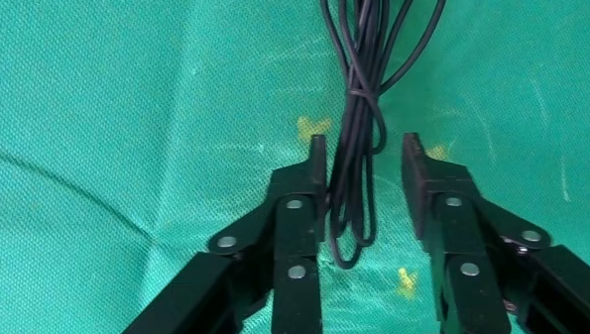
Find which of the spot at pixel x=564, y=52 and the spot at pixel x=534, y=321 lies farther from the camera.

Farther: the spot at pixel x=564, y=52

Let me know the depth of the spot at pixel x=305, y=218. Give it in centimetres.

10 cm from the camera.

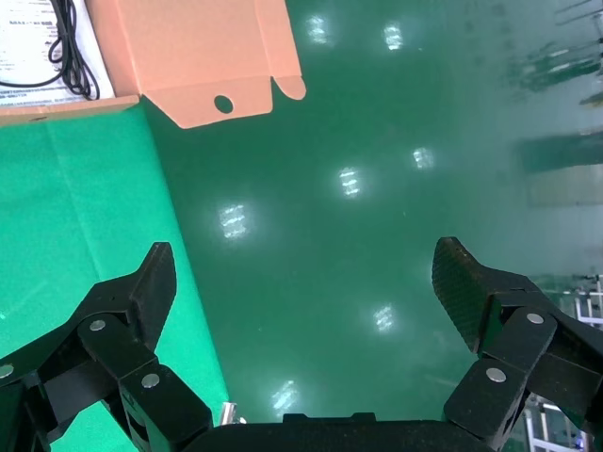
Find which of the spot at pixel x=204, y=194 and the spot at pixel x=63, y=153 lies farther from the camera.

Farther: the spot at pixel x=204, y=194

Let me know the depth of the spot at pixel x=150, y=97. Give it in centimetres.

43 cm from the camera.

